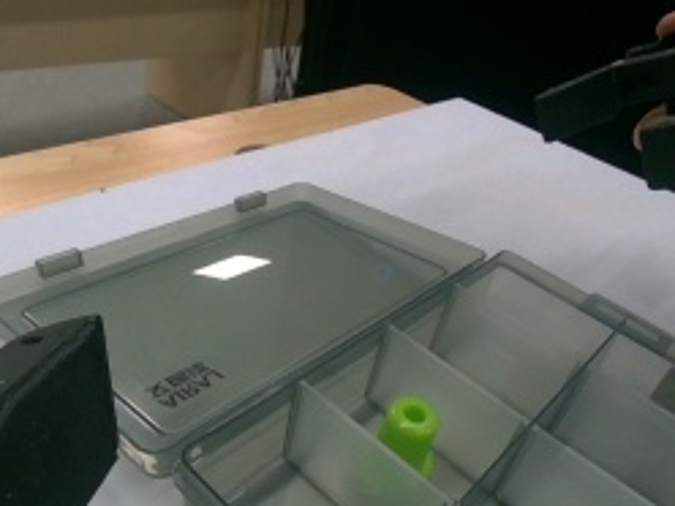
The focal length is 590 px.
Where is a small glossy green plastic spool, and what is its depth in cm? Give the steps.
Position in the image: (409, 425)
Endpoints: (382, 431), (433, 439)
Apparent span = √((433 − 382)² + (439 − 431)²) = 52 px
Real span ≈ 1.7 cm
Depth = focal length × real span ÷ apparent span = 590 × 1.7 ÷ 52 = 19.3 cm
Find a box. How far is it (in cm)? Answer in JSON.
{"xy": [295, 308], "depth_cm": 29.0}
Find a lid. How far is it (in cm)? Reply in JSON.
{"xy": [229, 292], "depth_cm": 28.9}
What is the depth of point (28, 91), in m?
1.70
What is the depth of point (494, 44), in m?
1.10
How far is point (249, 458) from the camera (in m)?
0.21
